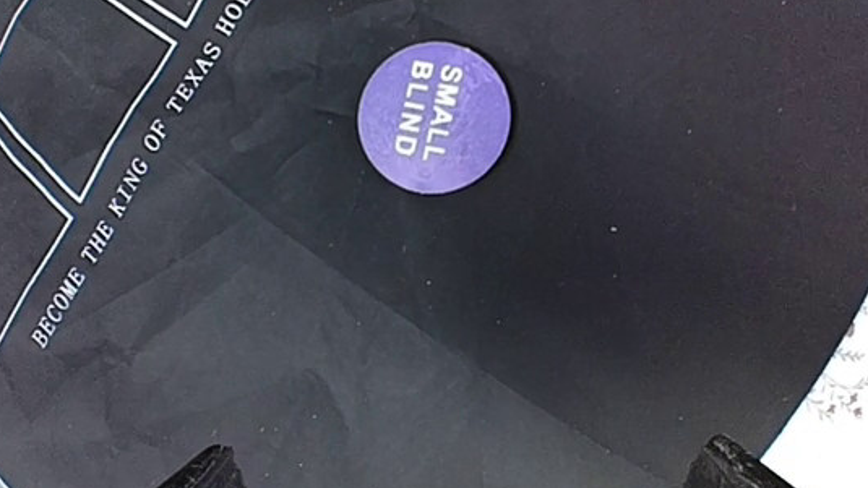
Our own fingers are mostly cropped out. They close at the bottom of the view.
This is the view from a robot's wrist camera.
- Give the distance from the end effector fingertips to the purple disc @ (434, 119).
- About 10.6 cm from the purple disc @ (434, 119).
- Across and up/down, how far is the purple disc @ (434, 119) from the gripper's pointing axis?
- It's 0.9 cm left and 3.7 cm up in the gripper's frame.
